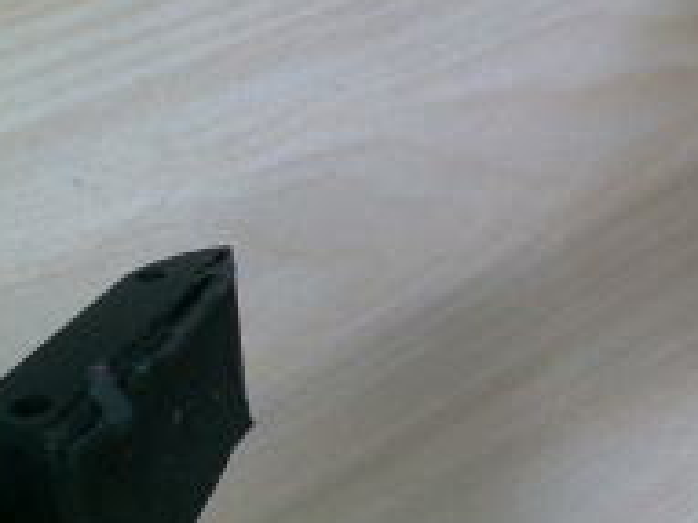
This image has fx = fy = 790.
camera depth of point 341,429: 164 millimetres
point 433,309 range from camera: 168 millimetres
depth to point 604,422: 162 millimetres
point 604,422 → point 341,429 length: 55 millimetres
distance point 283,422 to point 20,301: 58 millimetres
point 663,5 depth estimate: 180 millimetres
